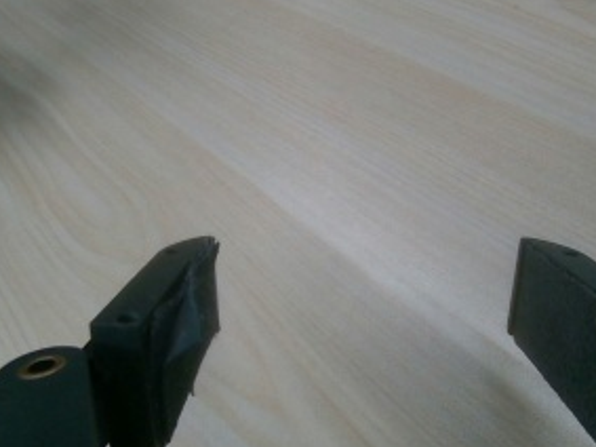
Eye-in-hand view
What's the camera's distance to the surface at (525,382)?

The surface at (525,382) lies at roughly 4.7 inches from the camera.

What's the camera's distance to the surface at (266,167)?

The surface at (266,167) lies at roughly 7.0 inches from the camera.

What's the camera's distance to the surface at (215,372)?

The surface at (215,372) lies at roughly 5.6 inches from the camera.

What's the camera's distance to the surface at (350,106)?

The surface at (350,106) lies at roughly 7.2 inches from the camera.

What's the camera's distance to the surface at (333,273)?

The surface at (333,273) lies at roughly 5.9 inches from the camera.

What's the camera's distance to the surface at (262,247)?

The surface at (262,247) lies at roughly 6.3 inches from the camera.

